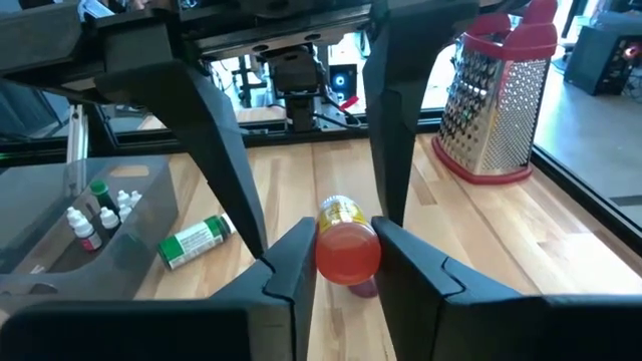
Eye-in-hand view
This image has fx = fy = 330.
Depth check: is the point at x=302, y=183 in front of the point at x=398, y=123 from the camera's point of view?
no
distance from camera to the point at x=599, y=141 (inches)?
From where the picture was taken, the point at x=599, y=141 is about 83.4 in away.
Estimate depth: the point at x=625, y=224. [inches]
The point at x=625, y=224 sits 14.9 in from the camera.
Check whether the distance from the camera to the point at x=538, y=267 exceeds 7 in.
yes
